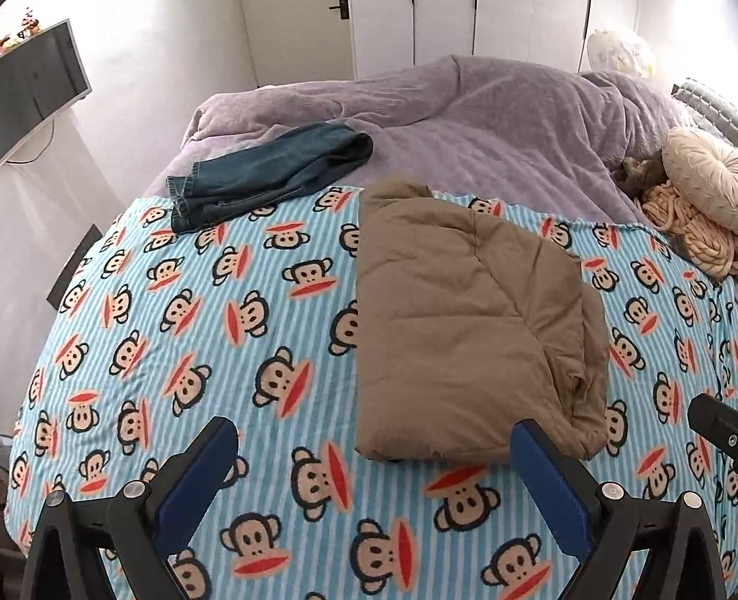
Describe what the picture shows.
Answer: A folded brown padded garment and some folded denim lie on a bed with a blue striped cartoon-monkey blanket and a purple-grey cover, seen from above a gripper's dark jaws.
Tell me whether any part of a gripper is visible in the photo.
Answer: Yes, parts of a gripper are visible along the bottom edge.
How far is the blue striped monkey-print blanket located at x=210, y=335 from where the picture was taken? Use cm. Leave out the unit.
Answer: 42.0
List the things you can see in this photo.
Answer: I can see a bed, a patterned blanket, a purple-grey cover, a folded brown padded garment, folded dark blue denim, a wall-mounted screen, a round cushion, a chunky knit throw, a door, white cabinets and gripper jaws.
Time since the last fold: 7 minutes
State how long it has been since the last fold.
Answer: It has been 7 minutes since the last fold.
